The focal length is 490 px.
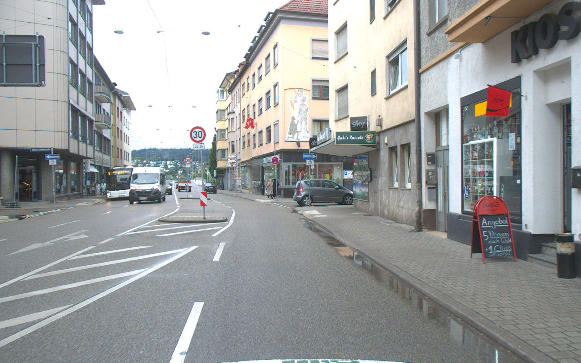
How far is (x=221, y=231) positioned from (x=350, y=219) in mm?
5479

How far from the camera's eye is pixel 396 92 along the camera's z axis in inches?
669

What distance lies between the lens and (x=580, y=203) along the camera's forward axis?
24.0 feet

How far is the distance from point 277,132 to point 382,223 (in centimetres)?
2622

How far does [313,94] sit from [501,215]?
3373 centimetres

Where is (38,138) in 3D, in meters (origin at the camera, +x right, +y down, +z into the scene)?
(-17.20, -2.55, 32.70)

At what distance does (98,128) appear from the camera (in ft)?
181

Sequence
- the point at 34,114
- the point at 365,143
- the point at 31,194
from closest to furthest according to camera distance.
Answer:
the point at 365,143 < the point at 34,114 < the point at 31,194

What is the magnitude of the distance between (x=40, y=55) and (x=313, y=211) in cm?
1327

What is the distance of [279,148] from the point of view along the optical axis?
40.8 m

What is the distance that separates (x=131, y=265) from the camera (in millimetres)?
8904

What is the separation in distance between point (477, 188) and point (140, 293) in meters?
7.37

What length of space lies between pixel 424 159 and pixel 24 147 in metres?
28.4

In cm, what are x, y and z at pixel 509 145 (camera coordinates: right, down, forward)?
(426, -62, 974)

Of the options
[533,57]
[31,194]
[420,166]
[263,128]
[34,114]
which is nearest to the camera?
[533,57]

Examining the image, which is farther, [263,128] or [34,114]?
[263,128]

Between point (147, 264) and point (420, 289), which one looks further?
point (147, 264)

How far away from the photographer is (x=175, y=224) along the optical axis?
16828mm

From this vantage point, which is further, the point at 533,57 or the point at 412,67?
the point at 412,67

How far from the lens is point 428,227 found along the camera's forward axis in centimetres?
1371

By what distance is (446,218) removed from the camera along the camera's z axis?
43.2ft

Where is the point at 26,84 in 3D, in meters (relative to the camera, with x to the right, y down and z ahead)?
(-9.86, -3.29, 17.93)

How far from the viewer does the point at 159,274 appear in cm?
806
